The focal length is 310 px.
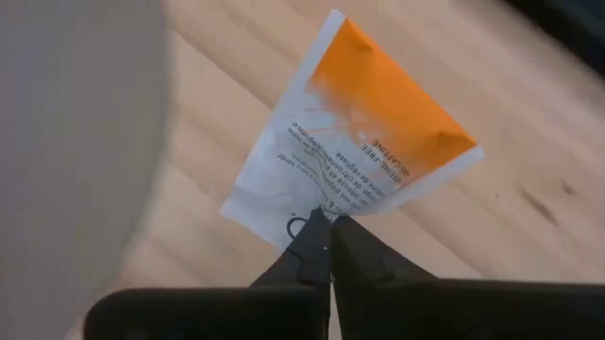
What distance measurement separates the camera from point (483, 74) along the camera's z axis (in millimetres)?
172

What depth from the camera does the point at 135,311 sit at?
0.113 feet

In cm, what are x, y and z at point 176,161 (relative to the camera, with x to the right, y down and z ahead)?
(-6.5, -0.6, 16.1)

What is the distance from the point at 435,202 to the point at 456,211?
13 mm

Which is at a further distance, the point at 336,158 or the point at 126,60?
the point at 126,60

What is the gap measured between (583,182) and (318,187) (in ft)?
0.54

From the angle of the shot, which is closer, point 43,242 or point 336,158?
point 336,158

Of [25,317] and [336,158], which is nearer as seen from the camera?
[336,158]

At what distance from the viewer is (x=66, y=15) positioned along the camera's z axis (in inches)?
6.37

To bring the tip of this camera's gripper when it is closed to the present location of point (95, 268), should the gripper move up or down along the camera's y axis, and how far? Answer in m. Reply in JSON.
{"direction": "down", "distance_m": 0.031}

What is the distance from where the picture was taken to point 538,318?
3.6 cm

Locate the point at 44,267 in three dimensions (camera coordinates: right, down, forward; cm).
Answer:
(-12.9, 4.9, 15.4)

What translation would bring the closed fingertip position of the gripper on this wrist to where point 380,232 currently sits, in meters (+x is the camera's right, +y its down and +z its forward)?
(0.033, 0.014, 0.055)

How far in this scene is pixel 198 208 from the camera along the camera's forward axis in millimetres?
160

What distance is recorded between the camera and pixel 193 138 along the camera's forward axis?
0.16 metres

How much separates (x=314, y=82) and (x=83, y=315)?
0.16 m

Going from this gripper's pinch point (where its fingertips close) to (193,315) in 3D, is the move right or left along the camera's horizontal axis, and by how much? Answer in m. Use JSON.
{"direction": "left", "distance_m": 0.023}

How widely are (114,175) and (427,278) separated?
15.7 cm

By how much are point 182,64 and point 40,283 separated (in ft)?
0.44

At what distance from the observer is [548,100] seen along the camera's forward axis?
6.81 inches

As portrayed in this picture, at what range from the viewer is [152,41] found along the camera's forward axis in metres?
0.16

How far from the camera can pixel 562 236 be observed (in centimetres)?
16.9

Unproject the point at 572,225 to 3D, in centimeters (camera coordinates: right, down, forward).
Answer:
(15.3, 3.0, 17.0)

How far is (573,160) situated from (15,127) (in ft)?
0.99

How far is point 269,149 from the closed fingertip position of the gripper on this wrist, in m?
0.04
